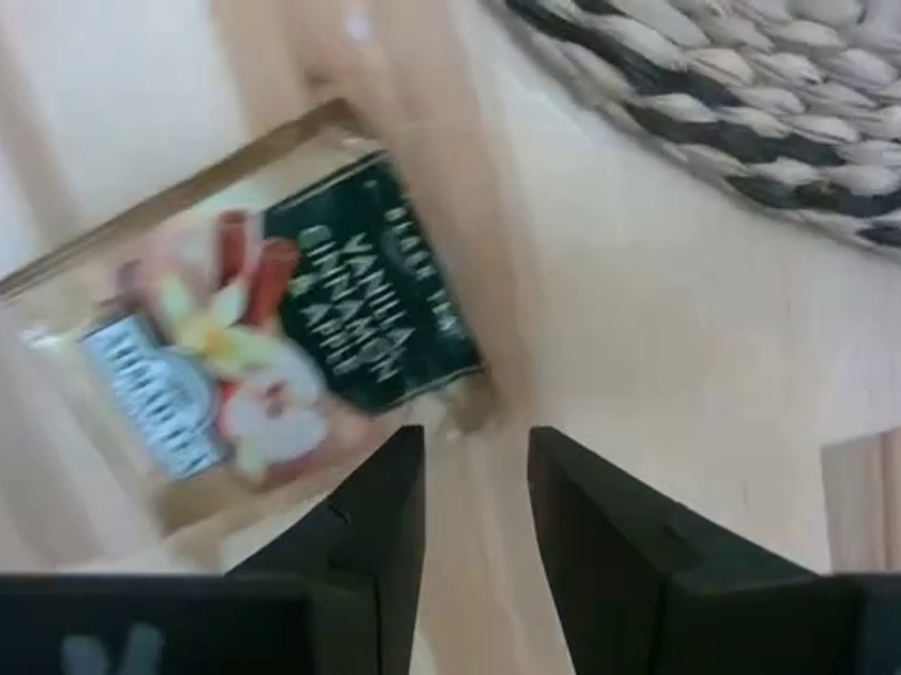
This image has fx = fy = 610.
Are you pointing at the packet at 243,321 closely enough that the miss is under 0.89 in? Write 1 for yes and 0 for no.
0
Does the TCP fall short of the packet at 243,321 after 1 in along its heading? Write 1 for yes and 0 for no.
0
